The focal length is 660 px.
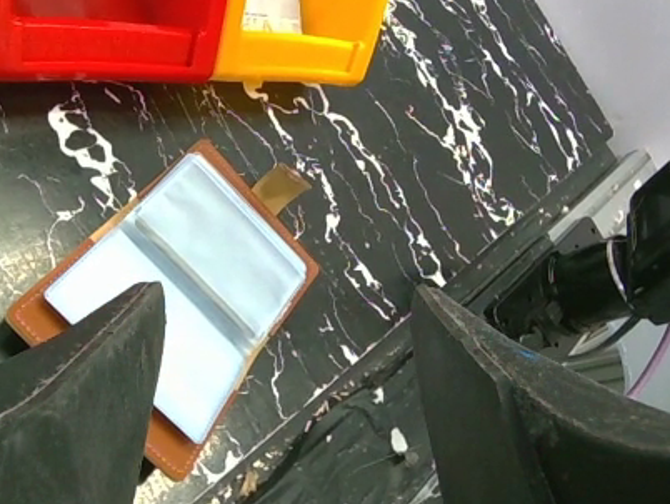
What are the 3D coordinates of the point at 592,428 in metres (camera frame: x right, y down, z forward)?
(0.028, 0.019, 0.073)

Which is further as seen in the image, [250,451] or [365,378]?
[365,378]

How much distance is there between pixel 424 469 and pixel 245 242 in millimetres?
178

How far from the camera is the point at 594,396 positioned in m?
0.088

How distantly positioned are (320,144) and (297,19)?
90 mm

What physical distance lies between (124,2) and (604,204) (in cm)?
49.4

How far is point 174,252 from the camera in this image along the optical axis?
326 millimetres

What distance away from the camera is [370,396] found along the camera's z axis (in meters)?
0.397

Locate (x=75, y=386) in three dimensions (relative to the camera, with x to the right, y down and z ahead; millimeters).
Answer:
(-35, 18, 88)

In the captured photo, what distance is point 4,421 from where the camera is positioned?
0.230 ft

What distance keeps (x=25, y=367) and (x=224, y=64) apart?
0.291 meters

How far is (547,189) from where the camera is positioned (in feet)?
1.965

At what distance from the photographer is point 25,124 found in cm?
31.1

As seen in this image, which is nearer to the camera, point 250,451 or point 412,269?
point 250,451

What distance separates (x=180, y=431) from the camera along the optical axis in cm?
28.4

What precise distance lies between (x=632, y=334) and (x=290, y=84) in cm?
39.1

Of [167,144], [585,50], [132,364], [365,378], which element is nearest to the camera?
[132,364]

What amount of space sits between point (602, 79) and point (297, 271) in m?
0.517

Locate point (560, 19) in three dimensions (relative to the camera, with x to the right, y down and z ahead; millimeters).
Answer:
(250, -258, 725)

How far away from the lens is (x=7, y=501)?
0.223 ft

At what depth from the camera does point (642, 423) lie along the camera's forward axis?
76mm

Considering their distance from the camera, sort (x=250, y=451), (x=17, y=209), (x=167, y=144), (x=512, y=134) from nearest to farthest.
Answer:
1. (x=17, y=209)
2. (x=250, y=451)
3. (x=167, y=144)
4. (x=512, y=134)

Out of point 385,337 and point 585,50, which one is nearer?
point 385,337
